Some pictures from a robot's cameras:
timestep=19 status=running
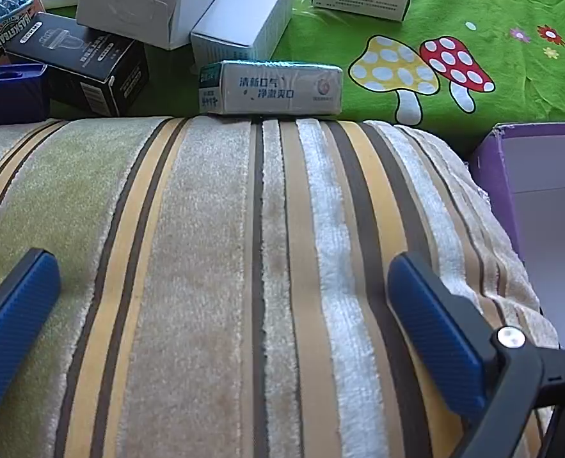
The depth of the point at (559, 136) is 241 mm.
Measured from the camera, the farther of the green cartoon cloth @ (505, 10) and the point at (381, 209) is the green cartoon cloth @ (505, 10).
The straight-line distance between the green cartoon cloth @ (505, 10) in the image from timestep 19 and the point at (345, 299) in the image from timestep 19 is 343 mm.
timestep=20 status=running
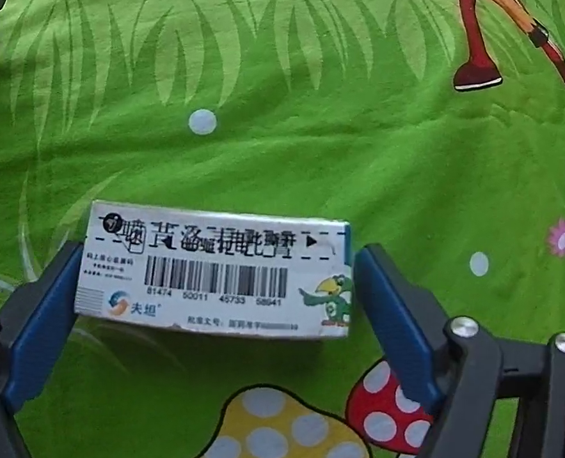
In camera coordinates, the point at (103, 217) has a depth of 100 mm.
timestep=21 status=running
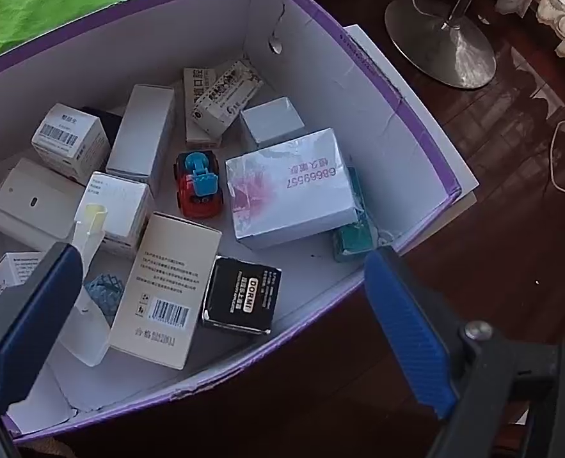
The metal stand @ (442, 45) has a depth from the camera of 1112 mm.
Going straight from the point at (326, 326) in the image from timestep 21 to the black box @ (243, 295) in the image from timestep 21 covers 689 mm.
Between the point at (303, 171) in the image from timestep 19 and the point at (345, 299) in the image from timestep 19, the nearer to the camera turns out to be the point at (345, 299) in the image from timestep 19.
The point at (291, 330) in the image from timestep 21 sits 188 mm from the camera.
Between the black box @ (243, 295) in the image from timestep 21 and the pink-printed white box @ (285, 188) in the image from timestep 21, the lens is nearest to the black box.
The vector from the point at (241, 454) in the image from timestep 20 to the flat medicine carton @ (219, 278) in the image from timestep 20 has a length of 65 mm.
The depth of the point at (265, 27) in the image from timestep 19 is 198 mm.
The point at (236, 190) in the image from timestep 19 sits 131 mm from the camera.
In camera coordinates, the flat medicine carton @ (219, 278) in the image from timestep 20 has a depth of 101 mm.
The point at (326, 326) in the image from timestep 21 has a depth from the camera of 870 mm.
